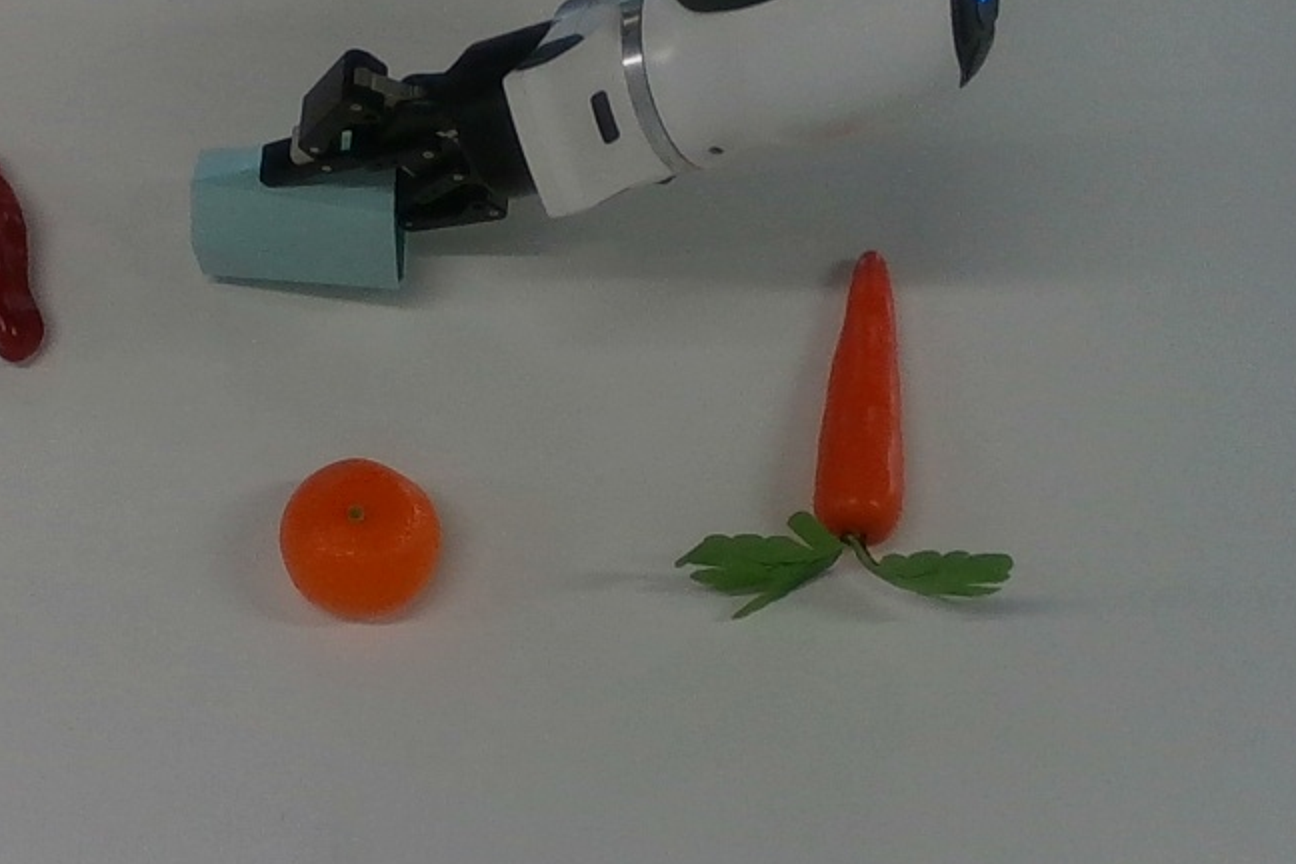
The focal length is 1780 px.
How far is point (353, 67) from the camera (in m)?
0.811
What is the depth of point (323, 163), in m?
0.866
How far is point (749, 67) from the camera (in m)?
0.722
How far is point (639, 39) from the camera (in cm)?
74.6
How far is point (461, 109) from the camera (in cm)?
80.5
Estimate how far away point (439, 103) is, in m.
0.813
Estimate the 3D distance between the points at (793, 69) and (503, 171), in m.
0.150
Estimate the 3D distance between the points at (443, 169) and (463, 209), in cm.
4.3
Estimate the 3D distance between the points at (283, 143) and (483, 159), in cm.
12.4
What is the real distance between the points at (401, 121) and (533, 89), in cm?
11.5
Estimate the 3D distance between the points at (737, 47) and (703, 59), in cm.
1.7
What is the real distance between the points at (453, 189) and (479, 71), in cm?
7.6
